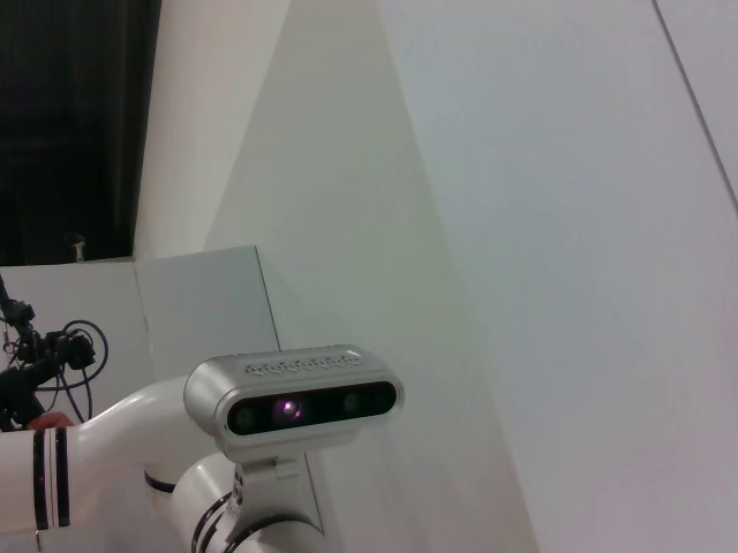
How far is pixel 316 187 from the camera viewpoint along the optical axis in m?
1.637

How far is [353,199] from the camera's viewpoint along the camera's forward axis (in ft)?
4.767

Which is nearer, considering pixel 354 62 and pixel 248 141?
pixel 354 62

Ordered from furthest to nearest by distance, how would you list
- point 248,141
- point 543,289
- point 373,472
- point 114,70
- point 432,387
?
point 114,70 → point 248,141 → point 373,472 → point 432,387 → point 543,289

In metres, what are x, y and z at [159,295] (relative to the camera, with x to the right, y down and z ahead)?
(-0.654, 0.051, 2.114)

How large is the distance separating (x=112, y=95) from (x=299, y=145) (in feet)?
10.165

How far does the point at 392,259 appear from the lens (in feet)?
4.403

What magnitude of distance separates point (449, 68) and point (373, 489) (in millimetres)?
1072

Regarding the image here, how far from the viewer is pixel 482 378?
1133 millimetres

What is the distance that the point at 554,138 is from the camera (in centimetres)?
70.9

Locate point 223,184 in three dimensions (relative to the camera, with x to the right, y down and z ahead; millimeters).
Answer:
(-534, -327, 2432)

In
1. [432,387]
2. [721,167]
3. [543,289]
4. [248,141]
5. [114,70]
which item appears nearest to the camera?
[721,167]

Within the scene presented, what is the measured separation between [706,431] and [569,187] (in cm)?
25.9

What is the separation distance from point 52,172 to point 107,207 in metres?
0.461

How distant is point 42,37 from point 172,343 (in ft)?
9.764

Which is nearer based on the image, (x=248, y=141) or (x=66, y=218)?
(x=248, y=141)

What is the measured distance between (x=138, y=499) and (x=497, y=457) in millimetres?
1206

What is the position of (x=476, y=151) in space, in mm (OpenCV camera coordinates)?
(119, -152, 834)

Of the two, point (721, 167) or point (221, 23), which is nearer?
point (721, 167)

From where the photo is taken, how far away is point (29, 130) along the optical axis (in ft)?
15.481

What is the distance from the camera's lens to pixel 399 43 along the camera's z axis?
975mm

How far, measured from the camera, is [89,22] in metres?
4.065

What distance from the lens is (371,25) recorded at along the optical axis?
4.037ft
